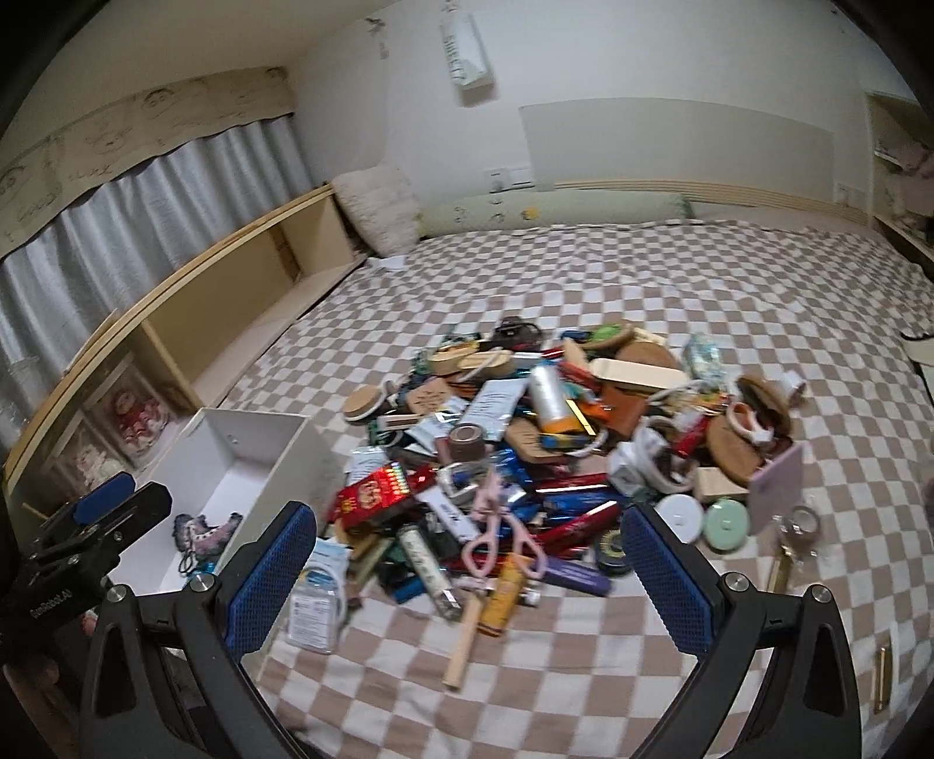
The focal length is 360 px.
A card covers exactly one half of the image, left or right. Which half must it be if the part of the box at (x=248, y=462) is showing? -> Right.
If you kept only the pixel columns with index below width / 2, would the part of the box at (x=248, y=462) still be visible? -> Yes.
